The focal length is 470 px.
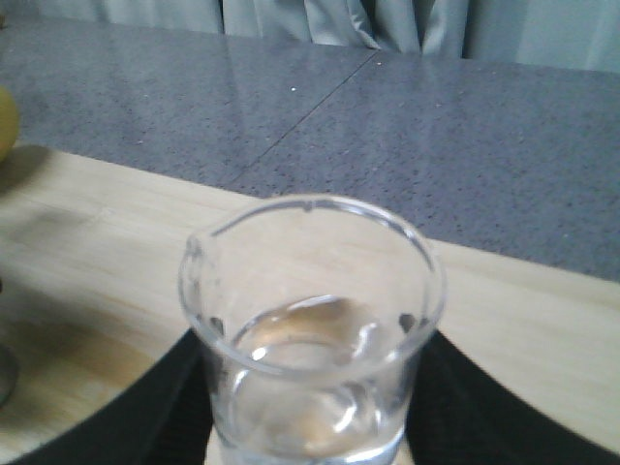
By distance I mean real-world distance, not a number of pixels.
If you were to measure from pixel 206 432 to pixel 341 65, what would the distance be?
429mm

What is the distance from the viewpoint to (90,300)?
0.629 feet

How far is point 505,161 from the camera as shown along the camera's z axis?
0.309 meters

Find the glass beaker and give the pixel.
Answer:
(310, 330)

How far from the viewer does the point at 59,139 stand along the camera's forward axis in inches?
14.07

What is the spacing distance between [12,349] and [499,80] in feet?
1.352

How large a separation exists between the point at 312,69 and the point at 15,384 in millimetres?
384

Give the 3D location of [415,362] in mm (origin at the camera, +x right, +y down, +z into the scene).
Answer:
(21, 29, 99)

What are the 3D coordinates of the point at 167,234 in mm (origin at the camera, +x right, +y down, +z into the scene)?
(-70, 6, 226)

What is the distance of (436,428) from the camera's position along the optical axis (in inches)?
3.52

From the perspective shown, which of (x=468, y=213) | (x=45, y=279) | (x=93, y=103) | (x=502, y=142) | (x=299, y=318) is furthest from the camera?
(x=93, y=103)

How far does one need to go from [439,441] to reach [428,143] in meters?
0.270

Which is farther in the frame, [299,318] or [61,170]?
[61,170]

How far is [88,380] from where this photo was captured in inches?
6.35

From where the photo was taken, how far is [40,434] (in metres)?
0.146

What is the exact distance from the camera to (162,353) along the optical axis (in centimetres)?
16.9

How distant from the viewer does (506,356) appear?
16.2 cm

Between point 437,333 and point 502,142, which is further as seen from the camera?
point 502,142
